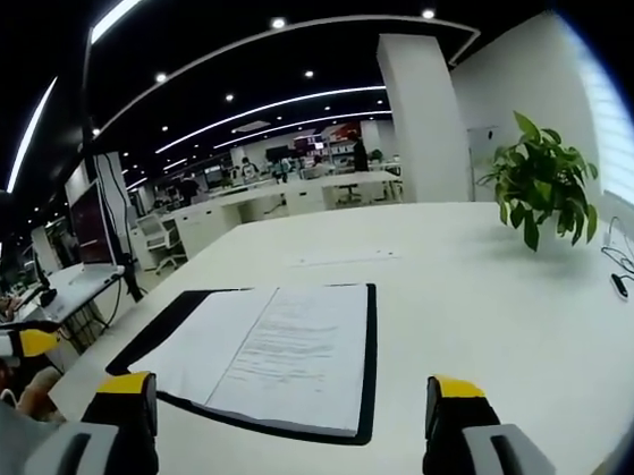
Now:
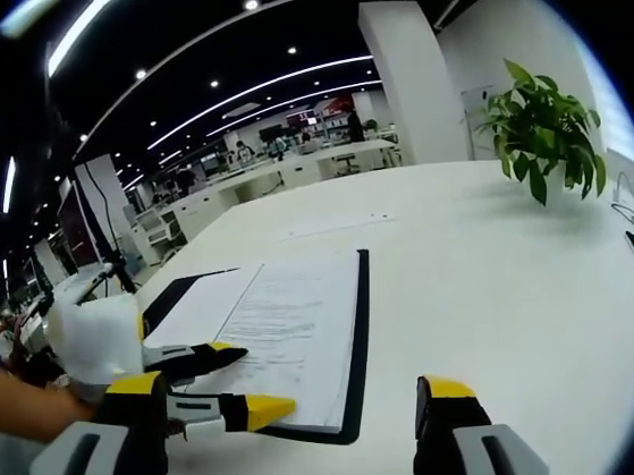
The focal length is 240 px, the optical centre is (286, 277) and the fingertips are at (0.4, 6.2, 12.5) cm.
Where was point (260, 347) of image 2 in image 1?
[281, 362]
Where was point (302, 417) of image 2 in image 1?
[323, 421]
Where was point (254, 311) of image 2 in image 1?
[273, 330]
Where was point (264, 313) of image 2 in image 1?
[283, 333]
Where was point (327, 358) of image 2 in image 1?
[343, 375]
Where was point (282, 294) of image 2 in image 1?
[299, 317]
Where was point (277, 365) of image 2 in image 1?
[299, 379]
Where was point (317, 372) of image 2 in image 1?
[336, 386]
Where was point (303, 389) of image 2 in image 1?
[324, 398]
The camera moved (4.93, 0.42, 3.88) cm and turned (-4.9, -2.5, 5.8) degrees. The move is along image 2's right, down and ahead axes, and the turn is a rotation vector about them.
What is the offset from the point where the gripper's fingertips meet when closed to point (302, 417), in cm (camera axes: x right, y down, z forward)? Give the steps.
Same point in image 1: (323, 421)
Lens distortion: too large to triangulate
Depth ≈ 18.2 cm
Right of the camera ≈ 1.4 cm
Down from the camera ≈ 12.2 cm
From the fingertips = (right, down, depth) − fingertips = (1.4, 12.2, 18.2) − (0.4, 6.2, 12.5) = (1.0, 6.0, 5.7) cm
Between the fingers? no
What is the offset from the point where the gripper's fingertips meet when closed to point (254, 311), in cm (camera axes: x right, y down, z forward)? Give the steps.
Same point in image 1: (273, 330)
Lens distortion: small
Corrected for the turn = (273, 330) rotated by (4.9, 2.5, -5.8) degrees = (288, 309)
Disparity in x = 288 − 254 = 34 px
Pixels from centre = 288 − 286 = 2 px
Depth = (focal length × move right − pixels from centre × move ahead) / disparity = (240 × 4.93 − 2 × 3.88) / 34 = (1183.2 − 7.76) / 34 = 1175.44 / 34 = 34.6 cm
Right of the camera = (x − centre x) × depth / focal length = (254 − 286) × 34.6 / 240 = -4.6 cm
Down from the camera = (y − centre y) × depth / focal length = (311 − 277) × 34.6 / 240 = 4.9 cm
From the fingertips = (right, down, depth) − fingertips = (-4.6, 4.9, 34.6) − (0.4, 6.2, 12.5) = (-5.0, -1.3, 22.1) cm
Between the fingers? no
